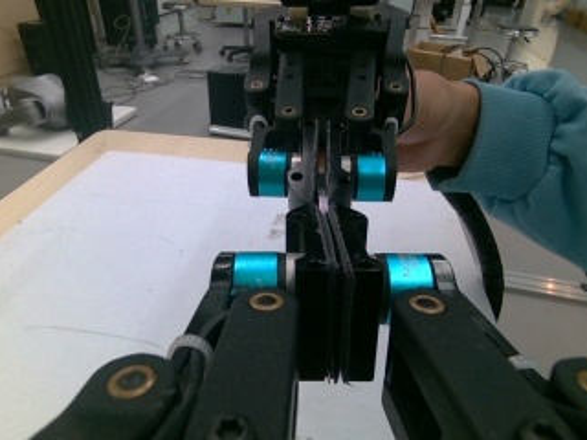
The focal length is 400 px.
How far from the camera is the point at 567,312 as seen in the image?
1256 mm

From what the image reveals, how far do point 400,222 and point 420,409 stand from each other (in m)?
0.422

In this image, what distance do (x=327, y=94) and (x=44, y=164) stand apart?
207.4 centimetres

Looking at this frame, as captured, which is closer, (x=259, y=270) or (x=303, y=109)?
(x=259, y=270)

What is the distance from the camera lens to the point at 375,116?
0.158 meters

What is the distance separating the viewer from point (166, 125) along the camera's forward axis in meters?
2.247

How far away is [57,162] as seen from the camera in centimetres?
60.0

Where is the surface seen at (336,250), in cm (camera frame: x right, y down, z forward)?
(1.0, 0.7, 9.2)

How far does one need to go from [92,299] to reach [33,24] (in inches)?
114.46

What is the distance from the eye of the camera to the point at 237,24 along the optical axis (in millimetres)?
4407

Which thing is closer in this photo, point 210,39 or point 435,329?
point 435,329

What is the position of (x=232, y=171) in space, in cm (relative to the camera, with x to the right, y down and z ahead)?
(-8.7, -6.8, 55.9)

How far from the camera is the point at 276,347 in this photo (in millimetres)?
61

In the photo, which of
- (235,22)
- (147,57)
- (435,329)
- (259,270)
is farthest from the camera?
(235,22)

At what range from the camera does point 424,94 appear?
0.214 m

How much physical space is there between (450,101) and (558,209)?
104 millimetres

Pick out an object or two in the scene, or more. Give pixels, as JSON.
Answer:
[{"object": "strip", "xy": [327, 197]}]

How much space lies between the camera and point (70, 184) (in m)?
0.510
